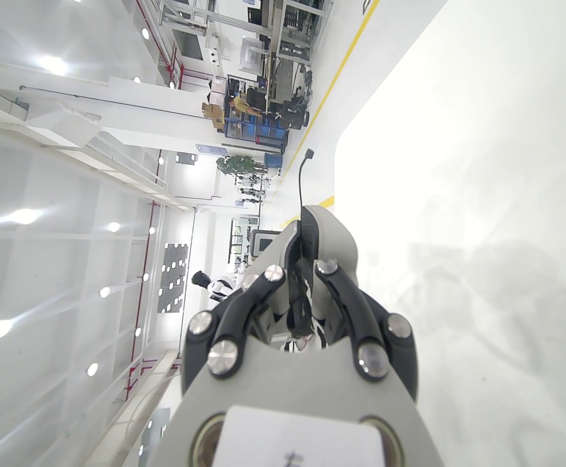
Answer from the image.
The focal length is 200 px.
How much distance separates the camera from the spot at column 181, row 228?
About 667.5 cm.
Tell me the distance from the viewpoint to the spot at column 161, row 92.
About 463.0 cm.
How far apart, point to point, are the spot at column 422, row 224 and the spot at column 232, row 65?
About 640.4 cm.
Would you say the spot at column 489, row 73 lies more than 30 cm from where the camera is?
Nope.
